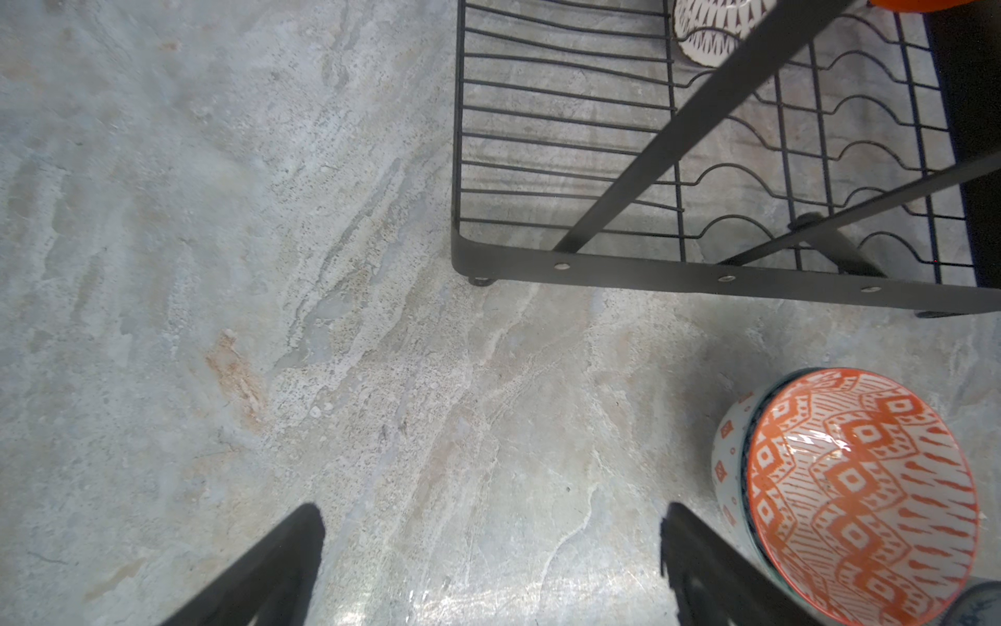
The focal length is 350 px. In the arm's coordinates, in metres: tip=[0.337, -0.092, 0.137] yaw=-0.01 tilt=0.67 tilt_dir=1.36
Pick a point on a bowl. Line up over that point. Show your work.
Bowl: pixel (860, 479)
Where the gripper would land: (463, 444)
Offset right in the picture: about 0.238 m
Offset up in the picture: about -0.020 m
Picture right, in the arm's axes = (cos(yaw), sin(yaw)) = (cos(-0.01), sin(-0.01)) = (1.000, -0.010)
Picture up, in the arm's axes = (-sin(yaw), cos(yaw)) = (0.010, 1.000)
Move = offset right * picture right + offset up * picture up = 0.238 * (1.000, -0.010) + (-0.020) * (0.010, 1.000) = (0.238, -0.022) m
New position = tip + move = (0.337, -0.092) + (0.238, -0.022) = (0.575, -0.114) m
Distance to move = sqrt(0.238^2 + (-0.022)^2) = 0.239 m
Lined up before the move (within 0.02 m)? 0.239 >= 0.02, so no
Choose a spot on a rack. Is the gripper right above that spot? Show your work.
Rack: pixel (766, 177)
Where the gripper would land: (463, 444)
Offset right in the picture: about 0.236 m
Offset up in the picture: about 0.183 m
Picture right, in the arm's axes = (cos(yaw), sin(yaw)) = (cos(-0.01), sin(-0.01)) = (1.000, -0.010)
Picture up, in the arm's axes = (-sin(yaw), cos(yaw)) = (0.010, 1.000)
Move = offset right * picture right + offset up * picture up = 0.236 * (1.000, -0.010) + 0.183 * (0.010, 1.000) = (0.238, 0.181) m
New position = tip + move = (0.337, -0.092) + (0.238, 0.181) = (0.575, 0.089) m
Distance to move = sqrt(0.238^2 + 0.181^2) = 0.299 m
Lined up (within 0.02 m)? 0.299 >= 0.02, so no
